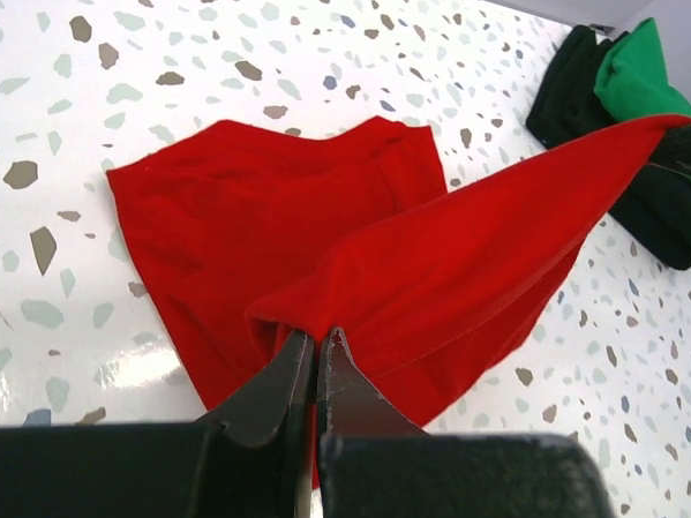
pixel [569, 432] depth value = 38 cm
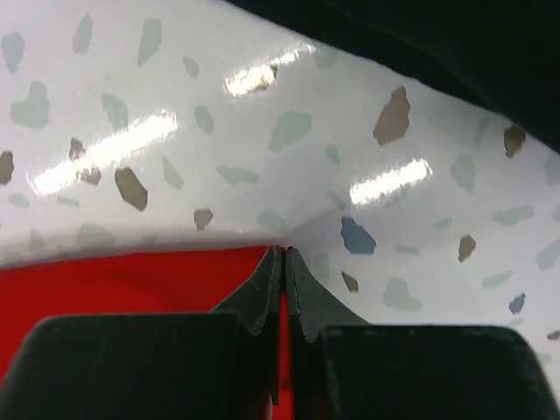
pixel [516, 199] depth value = 14 cm
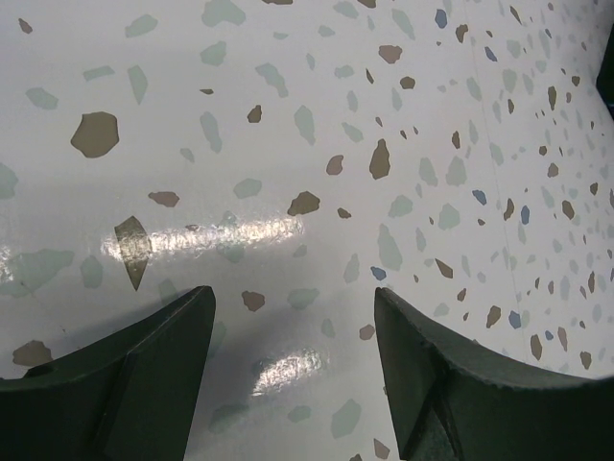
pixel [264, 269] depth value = 17 cm
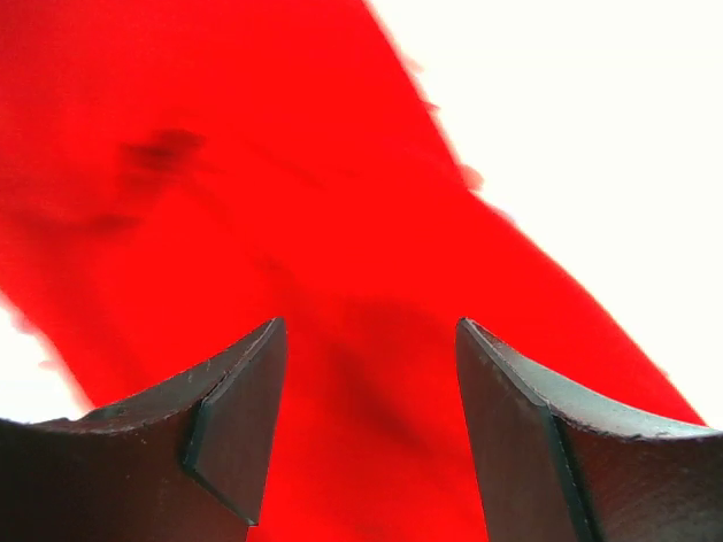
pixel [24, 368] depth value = 20 cm
